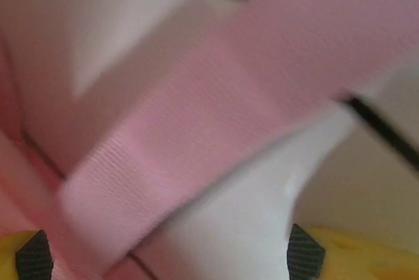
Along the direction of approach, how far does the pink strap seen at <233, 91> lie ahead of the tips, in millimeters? About 13 millimeters along the axis.
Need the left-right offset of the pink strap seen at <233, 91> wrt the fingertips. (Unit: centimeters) That's 1.6 centimeters to the right.
